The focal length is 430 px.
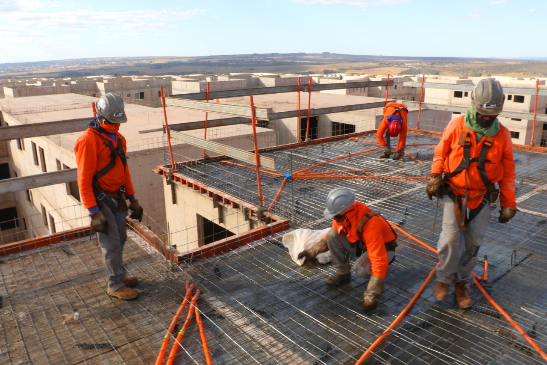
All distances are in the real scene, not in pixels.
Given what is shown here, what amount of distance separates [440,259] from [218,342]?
7.75 ft

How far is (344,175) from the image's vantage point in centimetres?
913

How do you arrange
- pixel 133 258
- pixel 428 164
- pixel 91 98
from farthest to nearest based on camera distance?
1. pixel 91 98
2. pixel 428 164
3. pixel 133 258

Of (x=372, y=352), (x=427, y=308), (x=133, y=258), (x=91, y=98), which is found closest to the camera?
(x=372, y=352)

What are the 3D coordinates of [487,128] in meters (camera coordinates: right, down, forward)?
(1.98, -0.50, 3.96)

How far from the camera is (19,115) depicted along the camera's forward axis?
23.6m

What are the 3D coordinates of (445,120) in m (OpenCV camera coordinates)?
(10.88, -3.95, 27.06)

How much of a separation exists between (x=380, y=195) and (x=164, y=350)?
525 cm

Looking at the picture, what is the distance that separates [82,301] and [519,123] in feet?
128

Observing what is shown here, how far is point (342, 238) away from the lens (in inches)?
185

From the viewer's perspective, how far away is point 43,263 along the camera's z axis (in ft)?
18.8

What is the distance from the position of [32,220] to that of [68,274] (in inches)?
846

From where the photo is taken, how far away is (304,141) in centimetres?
1234

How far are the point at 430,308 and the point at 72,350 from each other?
3.53m

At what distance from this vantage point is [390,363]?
3674 mm

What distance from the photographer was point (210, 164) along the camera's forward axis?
10.7 m

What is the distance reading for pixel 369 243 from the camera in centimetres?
427

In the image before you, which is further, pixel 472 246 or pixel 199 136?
pixel 199 136

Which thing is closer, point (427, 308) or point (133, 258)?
point (427, 308)

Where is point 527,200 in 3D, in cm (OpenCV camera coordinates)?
(456, 32, 770)

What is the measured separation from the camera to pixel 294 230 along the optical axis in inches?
245

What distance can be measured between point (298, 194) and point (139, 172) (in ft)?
28.5

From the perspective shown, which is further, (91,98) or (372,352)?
(91,98)
